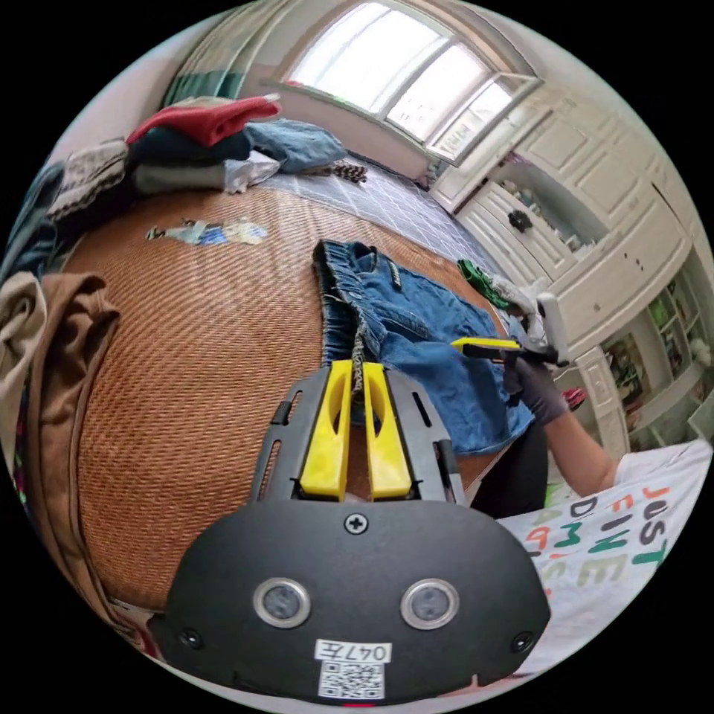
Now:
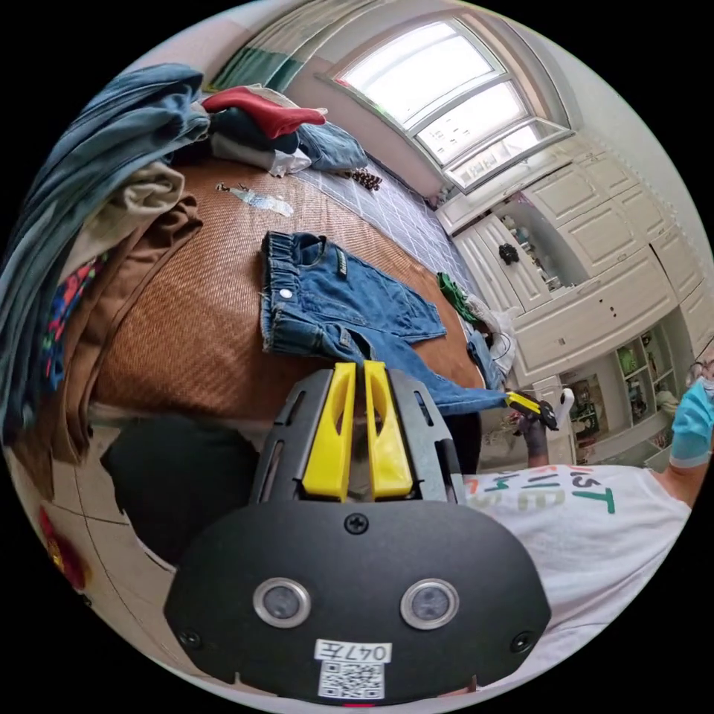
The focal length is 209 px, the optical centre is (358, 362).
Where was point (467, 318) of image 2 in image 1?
[500, 305]
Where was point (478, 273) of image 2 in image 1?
[493, 248]
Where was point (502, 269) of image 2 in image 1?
[517, 239]
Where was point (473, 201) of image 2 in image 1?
[466, 171]
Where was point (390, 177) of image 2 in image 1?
[372, 166]
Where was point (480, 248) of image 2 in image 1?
[488, 221]
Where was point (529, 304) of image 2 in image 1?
[555, 272]
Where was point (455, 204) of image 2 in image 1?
[448, 179]
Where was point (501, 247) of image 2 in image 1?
[511, 215]
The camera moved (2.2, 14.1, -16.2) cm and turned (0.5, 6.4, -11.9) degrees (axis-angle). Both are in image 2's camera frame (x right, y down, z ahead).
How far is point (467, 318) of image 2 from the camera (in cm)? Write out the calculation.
Same point in image 1: (500, 305)
Lens distortion: too large to triangulate
Depth by eye ≈ 131.2 cm
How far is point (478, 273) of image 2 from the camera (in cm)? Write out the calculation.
Same point in image 1: (493, 248)
Lens distortion: too large to triangulate
Depth by eye ≈ 191.2 cm
